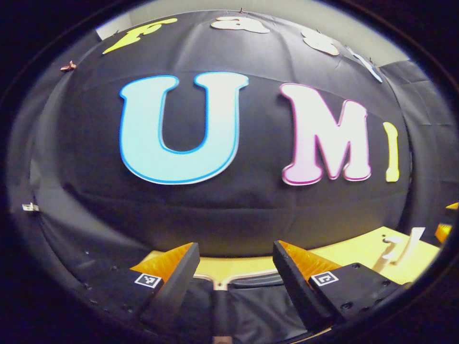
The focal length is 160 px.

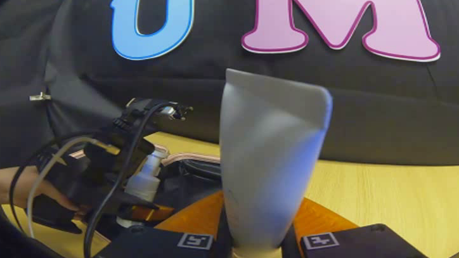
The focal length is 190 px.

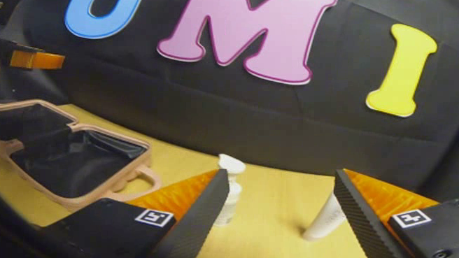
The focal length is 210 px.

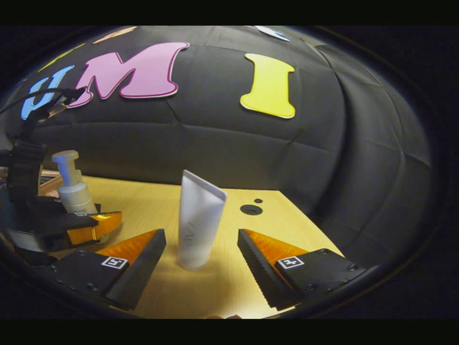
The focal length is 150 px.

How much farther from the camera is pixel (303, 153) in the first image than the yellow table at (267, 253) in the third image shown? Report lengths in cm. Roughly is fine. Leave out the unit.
5
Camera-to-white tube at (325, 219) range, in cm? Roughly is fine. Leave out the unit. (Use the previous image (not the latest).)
30
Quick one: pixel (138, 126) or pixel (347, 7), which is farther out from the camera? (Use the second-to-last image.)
pixel (138, 126)
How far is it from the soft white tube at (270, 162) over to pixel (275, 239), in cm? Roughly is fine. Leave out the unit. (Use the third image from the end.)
6
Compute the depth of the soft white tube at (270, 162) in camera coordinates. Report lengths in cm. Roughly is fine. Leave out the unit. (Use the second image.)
6
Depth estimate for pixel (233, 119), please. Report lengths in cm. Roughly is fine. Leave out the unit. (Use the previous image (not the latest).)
54
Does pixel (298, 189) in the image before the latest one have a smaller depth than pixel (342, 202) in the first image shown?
Nope.
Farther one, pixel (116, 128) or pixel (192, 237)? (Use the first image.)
pixel (192, 237)
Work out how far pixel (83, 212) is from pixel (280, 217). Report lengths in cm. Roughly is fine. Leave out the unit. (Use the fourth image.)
42
